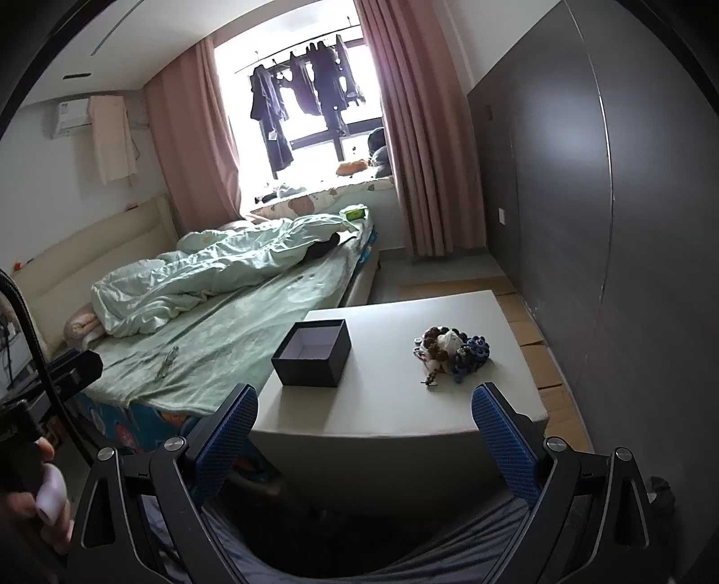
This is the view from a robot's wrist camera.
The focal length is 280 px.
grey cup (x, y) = not in view
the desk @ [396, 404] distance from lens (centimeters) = 37.1
